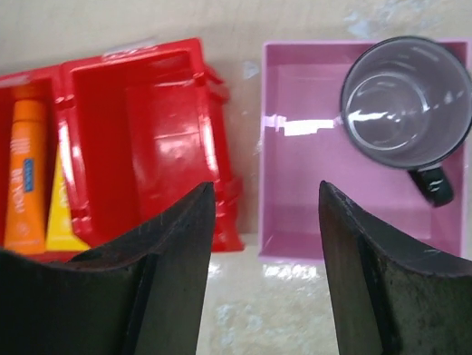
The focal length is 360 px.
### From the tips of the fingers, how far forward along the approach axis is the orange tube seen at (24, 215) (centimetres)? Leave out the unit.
8.0

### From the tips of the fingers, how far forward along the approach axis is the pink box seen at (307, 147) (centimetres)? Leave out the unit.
13.2

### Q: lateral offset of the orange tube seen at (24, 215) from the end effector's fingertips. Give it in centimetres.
left by 22.8

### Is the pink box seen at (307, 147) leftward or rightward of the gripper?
right

